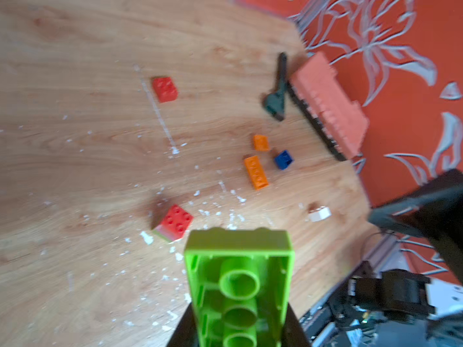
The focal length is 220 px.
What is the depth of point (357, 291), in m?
0.490
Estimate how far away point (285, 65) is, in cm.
60.9
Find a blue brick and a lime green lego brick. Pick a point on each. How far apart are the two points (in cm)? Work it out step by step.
Blue brick: at (284, 160), depth ≈ 48.8 cm
Lime green lego brick: at (238, 263), depth ≈ 6.6 cm
Difference in the image plane ≈ 13.0 cm
Depth difference = 48.8 − 6.6 = 42.2 cm
Distance = √(difference in the image plane² + depth difference²) = √(13.0² + 42.2²) = 44.2 cm
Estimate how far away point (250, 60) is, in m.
0.556
